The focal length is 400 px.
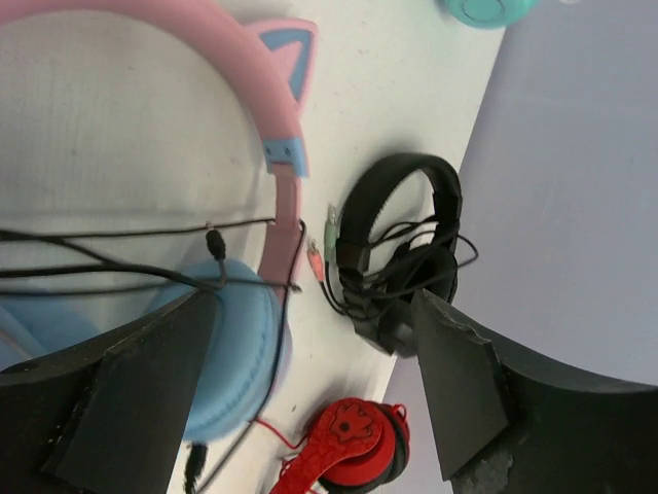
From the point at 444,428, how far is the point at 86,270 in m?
0.167

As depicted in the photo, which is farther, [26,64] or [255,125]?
[255,125]

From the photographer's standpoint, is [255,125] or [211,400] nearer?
[211,400]

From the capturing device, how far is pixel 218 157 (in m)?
0.221

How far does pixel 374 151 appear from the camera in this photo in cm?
33.9

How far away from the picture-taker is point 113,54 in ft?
0.538

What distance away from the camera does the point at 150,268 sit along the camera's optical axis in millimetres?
211

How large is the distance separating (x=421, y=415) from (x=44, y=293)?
19.46 inches

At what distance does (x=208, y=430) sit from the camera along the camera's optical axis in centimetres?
17.2

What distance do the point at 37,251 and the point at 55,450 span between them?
0.438ft

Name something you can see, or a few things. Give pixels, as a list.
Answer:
- thin black cable [104, 234]

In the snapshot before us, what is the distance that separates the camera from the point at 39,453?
62 mm

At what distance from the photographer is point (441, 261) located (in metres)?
0.402

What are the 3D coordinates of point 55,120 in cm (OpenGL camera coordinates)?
(-10.8, 5.2, -15.6)

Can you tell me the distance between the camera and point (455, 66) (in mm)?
399

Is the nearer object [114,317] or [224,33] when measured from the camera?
[224,33]

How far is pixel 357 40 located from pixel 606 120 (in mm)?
299

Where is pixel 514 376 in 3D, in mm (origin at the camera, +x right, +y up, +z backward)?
(33, -22, -72)
